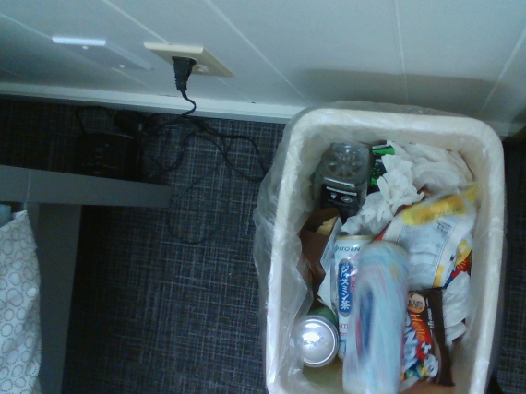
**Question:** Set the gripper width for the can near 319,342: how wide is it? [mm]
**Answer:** 50 mm

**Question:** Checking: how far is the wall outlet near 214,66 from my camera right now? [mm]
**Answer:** 763 mm

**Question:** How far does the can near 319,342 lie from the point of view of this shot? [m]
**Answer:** 0.693 m

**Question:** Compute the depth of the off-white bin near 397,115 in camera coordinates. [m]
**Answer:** 0.648 m

